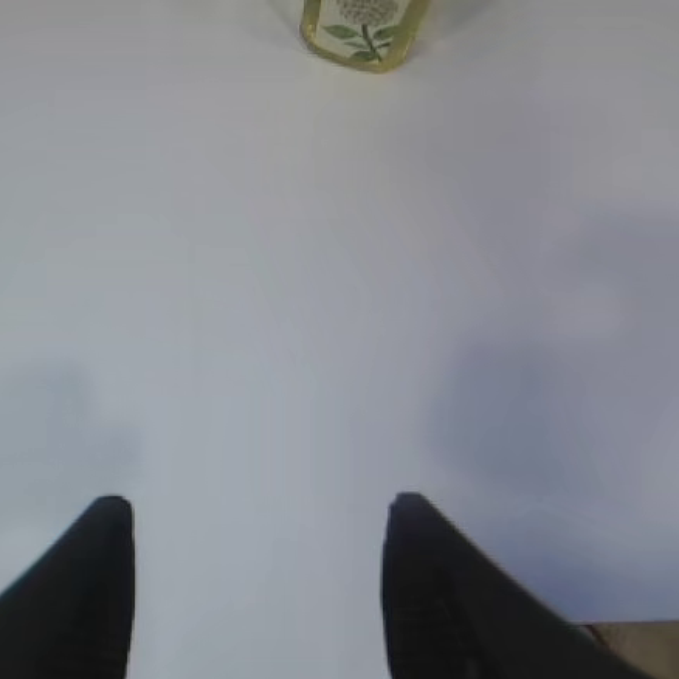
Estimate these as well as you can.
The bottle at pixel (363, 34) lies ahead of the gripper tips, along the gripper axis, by 312 millimetres.
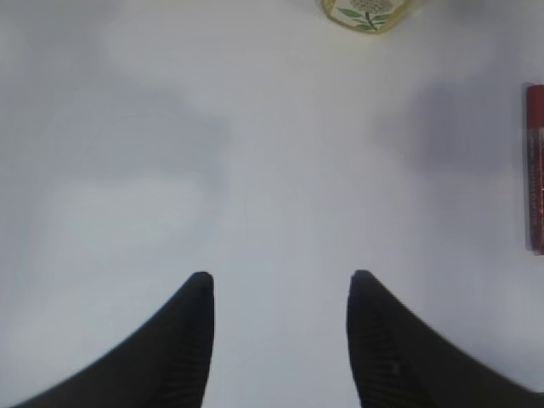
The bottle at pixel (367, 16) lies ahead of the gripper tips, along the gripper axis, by 219 millimetres.
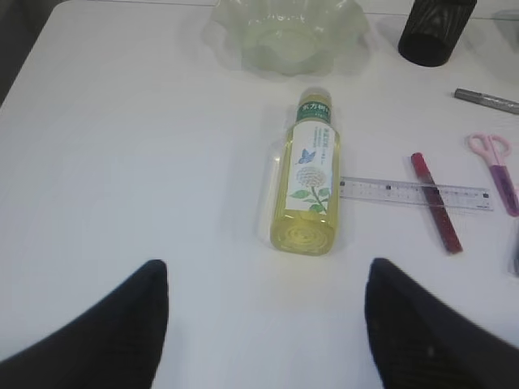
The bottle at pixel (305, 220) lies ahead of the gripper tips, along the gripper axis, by 216 millimetres.
